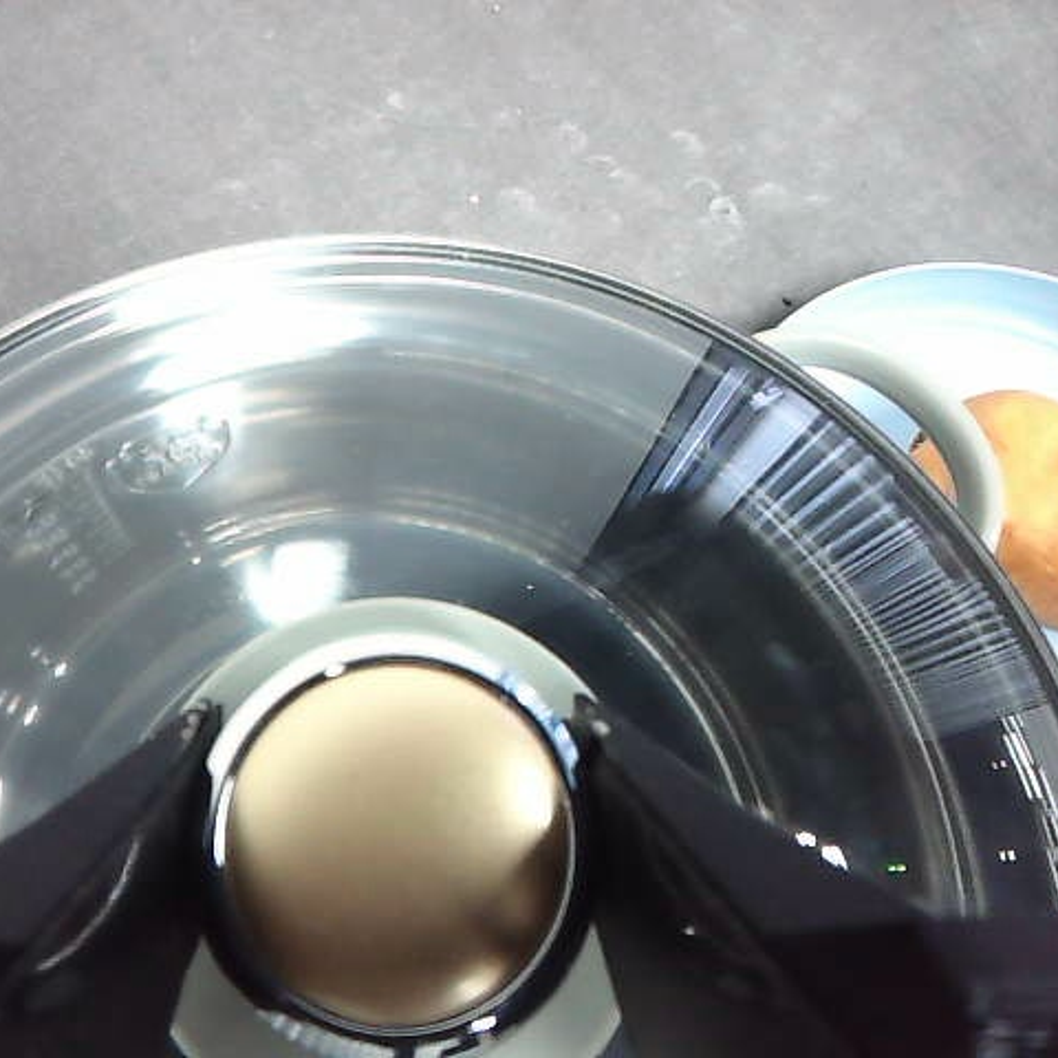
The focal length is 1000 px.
Moving the orange-brown potato away from the photo's centre by pulling: which side is the puller on, left or right?
[1] right
[2] left
[1] right
If the photo were rotated 180 degrees, which side of the round pale knob would the orange-brown potato be on, left or right?
[1] right
[2] left
[2] left
If someone wrongly assumed the round pale knob and the orange-brown potato were equally far from the camera, would they overestimate or underestimate how big the round pale knob is compared with the orange-brown potato?
[1] underestimate
[2] overestimate
[2] overestimate
For a time-of-flight sensor at the lens, would the orange-brown potato or the round pale knob return its echo later? Select the round pale knob or the orange-brown potato.
[1] the orange-brown potato
[2] the round pale knob
[1] the orange-brown potato
